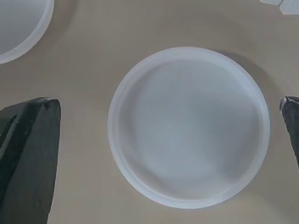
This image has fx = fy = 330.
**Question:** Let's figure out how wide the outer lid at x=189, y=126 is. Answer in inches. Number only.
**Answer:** 3

